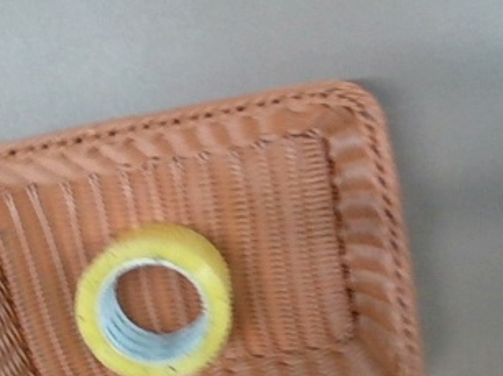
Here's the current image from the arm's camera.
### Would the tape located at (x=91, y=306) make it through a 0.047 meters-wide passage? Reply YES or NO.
NO.

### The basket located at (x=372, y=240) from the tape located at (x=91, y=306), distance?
0.209 meters.

